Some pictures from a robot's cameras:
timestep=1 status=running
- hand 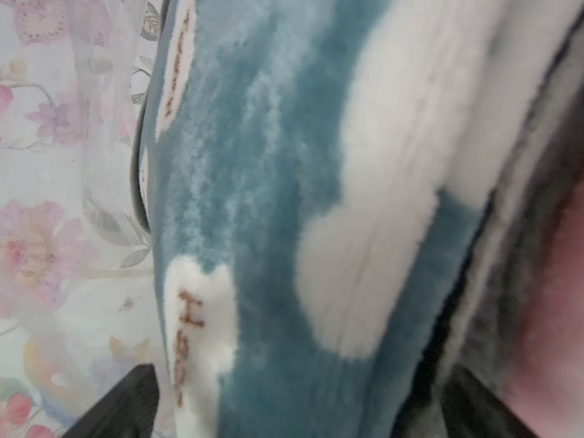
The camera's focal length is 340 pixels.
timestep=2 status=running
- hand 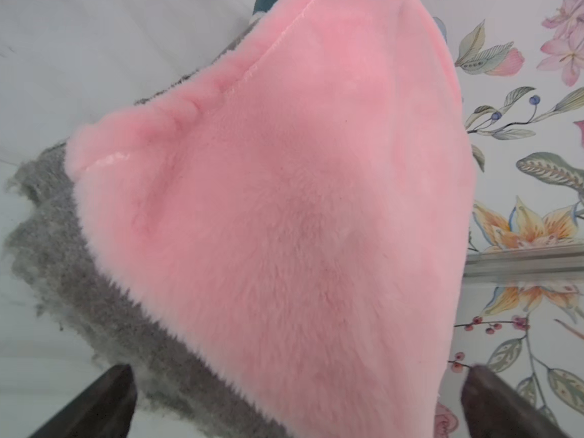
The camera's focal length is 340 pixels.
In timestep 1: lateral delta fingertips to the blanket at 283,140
0.3cm left
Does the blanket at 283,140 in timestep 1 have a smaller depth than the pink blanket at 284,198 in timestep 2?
yes
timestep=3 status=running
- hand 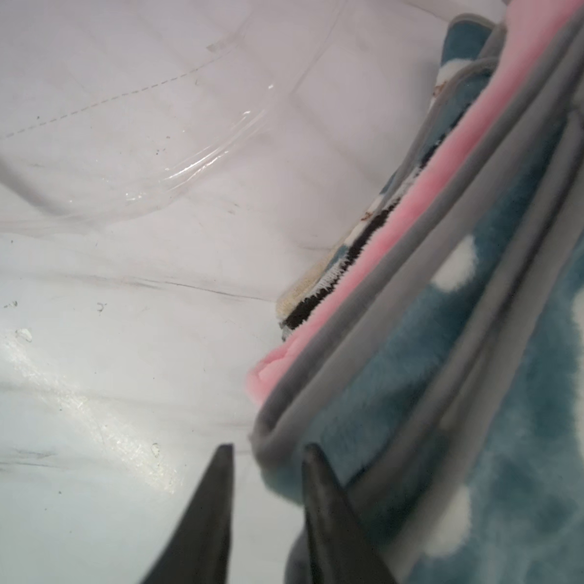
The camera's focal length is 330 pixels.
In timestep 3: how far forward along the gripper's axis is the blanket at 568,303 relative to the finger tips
roughly 2.8cm
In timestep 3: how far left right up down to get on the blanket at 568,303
9.5cm right, 3.5cm up
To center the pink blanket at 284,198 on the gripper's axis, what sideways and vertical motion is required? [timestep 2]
0.7cm left, 2.2cm up
